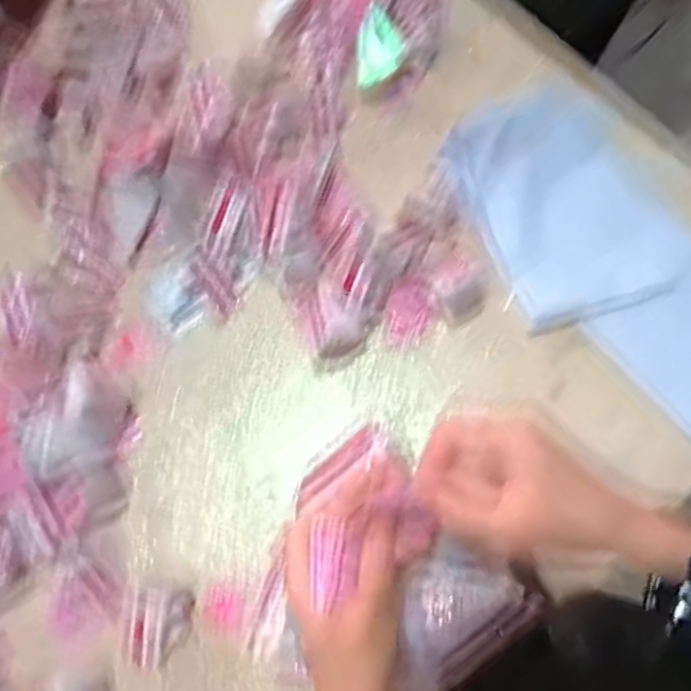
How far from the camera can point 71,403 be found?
673 mm

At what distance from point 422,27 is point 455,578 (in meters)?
0.761

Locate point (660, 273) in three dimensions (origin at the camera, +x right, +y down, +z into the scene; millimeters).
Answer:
(422, -97, 774)

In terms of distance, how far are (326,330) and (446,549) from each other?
1.119 ft

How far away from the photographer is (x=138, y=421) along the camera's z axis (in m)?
0.698

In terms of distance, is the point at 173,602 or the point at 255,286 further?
the point at 255,286

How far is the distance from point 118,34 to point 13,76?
16.0 cm

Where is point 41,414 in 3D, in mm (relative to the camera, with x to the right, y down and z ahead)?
(-343, 78, 656)

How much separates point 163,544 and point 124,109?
1.971ft

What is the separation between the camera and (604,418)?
2.377 feet

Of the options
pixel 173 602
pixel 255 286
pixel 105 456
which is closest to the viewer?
pixel 173 602

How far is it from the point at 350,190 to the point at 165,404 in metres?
0.353

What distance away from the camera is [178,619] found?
60.2 centimetres

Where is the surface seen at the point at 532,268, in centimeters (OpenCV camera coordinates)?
(24.3, -10.0, 75.2)

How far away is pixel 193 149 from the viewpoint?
74.3cm

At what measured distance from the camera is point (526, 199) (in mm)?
794

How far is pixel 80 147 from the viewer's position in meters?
0.812

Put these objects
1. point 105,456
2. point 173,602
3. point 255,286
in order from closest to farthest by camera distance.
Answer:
point 173,602, point 105,456, point 255,286

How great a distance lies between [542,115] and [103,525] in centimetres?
77.4

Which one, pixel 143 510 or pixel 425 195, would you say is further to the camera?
pixel 425 195

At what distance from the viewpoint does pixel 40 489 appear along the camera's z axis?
62.4 centimetres

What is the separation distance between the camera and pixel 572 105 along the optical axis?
821 millimetres

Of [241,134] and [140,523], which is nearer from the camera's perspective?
[140,523]
